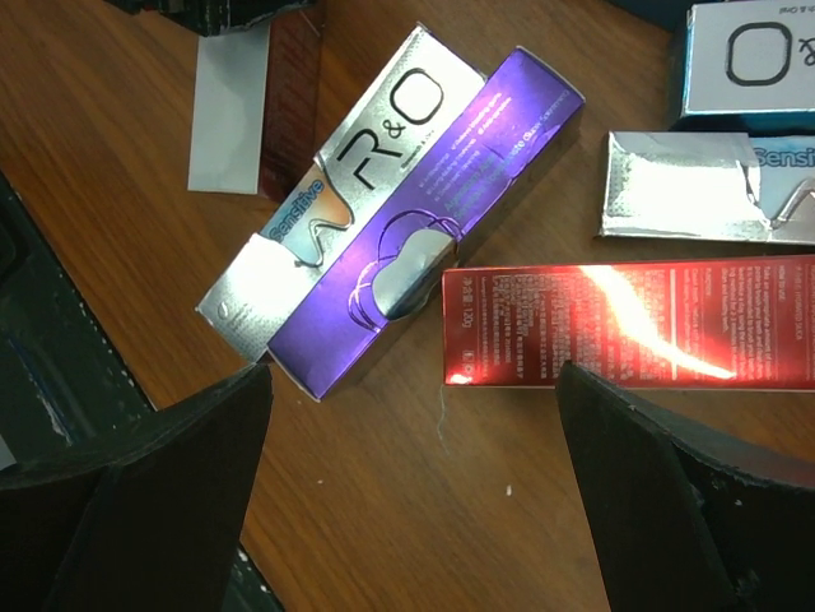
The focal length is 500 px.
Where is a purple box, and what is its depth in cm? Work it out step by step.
Pixel: (380, 281)
Edge pixels: (298, 382), (558, 75)
Span in the image = sqrt((558 - 298)**2 + (382 - 75)**2) = 402 px
Physical span ~ 18.6 cm
Depth = focal length * physical span / span in the image = 500 * 18.6 / 402 = 23.1 cm
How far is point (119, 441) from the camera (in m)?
0.09
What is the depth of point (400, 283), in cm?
23.6
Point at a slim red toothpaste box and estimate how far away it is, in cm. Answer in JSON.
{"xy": [715, 324], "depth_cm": 21.1}
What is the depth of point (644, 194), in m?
0.21
